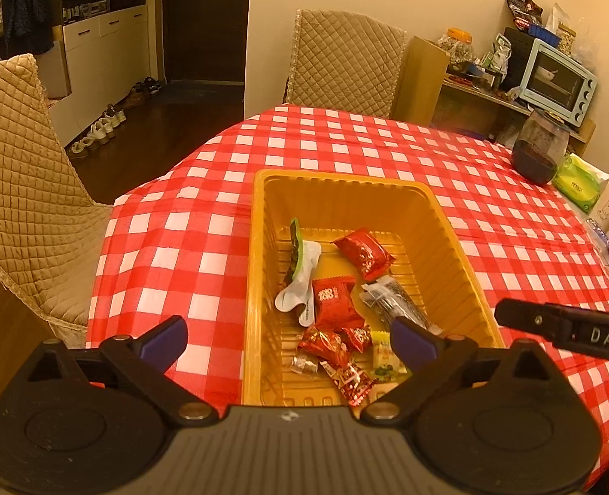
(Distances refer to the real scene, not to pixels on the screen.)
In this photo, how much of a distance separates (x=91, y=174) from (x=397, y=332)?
6.699ft

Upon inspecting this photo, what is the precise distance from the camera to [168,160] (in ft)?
5.772

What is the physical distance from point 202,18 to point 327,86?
2137 millimetres

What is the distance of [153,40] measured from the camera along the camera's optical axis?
7.525 feet

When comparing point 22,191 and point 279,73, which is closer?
point 22,191

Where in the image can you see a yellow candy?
(386,356)

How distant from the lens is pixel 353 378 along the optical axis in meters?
0.246

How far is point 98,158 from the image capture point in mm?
1713

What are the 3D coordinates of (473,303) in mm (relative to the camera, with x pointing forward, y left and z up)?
(265, -158, -53)

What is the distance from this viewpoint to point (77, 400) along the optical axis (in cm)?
5.2

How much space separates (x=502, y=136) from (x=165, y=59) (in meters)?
2.995

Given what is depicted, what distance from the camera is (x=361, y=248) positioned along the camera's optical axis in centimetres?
34.0

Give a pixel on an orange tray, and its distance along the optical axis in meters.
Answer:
(452, 244), 0.310 meters

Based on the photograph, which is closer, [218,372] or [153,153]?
[218,372]

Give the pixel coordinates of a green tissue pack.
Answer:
(577,182)

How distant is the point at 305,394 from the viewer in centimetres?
25.1

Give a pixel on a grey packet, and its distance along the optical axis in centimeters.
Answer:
(397, 302), 29.7 centimeters

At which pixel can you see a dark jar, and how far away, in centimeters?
(540, 150), 55.1 centimeters

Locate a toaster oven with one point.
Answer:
[557, 83]

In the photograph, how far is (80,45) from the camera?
4.589 feet

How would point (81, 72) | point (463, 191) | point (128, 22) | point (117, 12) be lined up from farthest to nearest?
point (128, 22) → point (117, 12) → point (81, 72) → point (463, 191)

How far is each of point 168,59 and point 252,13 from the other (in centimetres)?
203.3

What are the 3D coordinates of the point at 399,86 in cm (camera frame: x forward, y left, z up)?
(133.9, -45.8, 76.0)
